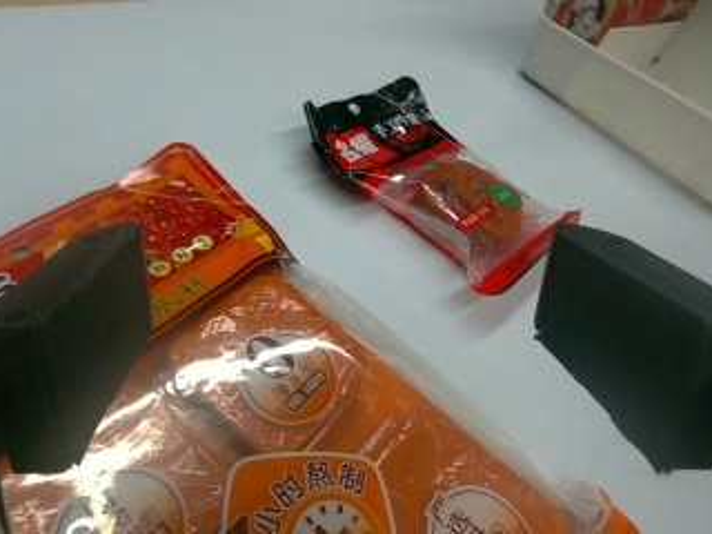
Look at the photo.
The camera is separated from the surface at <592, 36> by 40.8 centimetres.
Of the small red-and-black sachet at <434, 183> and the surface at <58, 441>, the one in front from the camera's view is the surface at <58, 441>.
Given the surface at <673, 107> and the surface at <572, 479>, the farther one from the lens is the surface at <673, 107>.
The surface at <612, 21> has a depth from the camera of 40.4 centimetres.
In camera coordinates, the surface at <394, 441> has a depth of 16.3 centimetres.
